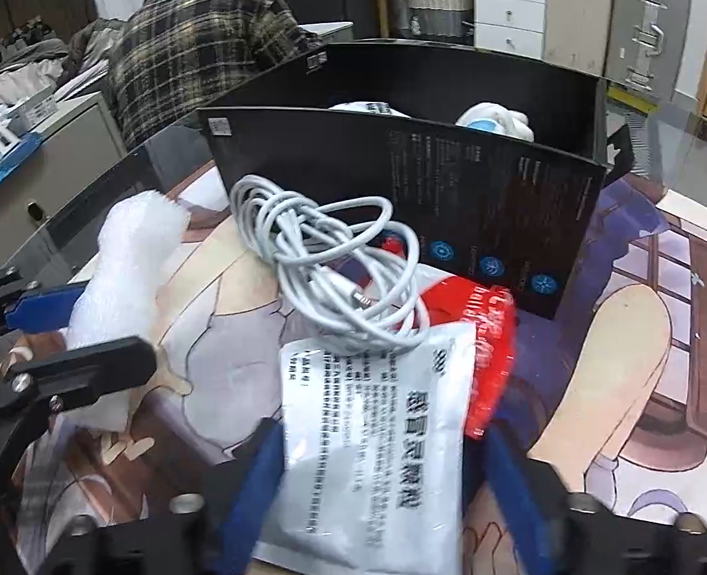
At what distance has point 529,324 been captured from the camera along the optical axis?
0.483 ft

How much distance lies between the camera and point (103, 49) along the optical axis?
4.175 ft

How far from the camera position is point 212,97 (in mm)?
671

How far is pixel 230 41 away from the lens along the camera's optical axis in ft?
2.052

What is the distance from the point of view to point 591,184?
10.1 cm

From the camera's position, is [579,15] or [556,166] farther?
[579,15]

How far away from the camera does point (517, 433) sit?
0.388 ft

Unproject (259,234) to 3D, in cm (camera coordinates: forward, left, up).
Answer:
(15.0, 3.7, 2.1)

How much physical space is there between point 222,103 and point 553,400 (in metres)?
0.200

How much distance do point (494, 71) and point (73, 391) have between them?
0.243 m

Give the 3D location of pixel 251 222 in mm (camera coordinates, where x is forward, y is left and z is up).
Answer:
(185, 49, 32)

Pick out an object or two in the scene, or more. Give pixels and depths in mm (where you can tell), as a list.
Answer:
- coiled white cable (329, 265)
- plaid shirt (198, 59): 619 mm
- red packet (484, 329): 119 mm
- printed mat (686, 335): 130 mm
- silver foil pouch (375, 457): 105 mm

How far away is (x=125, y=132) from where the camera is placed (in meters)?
0.651

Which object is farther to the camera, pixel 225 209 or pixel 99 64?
pixel 99 64

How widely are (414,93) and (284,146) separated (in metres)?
0.114

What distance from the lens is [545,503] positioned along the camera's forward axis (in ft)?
0.220

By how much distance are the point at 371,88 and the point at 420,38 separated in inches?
82.89

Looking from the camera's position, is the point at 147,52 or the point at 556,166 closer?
the point at 556,166
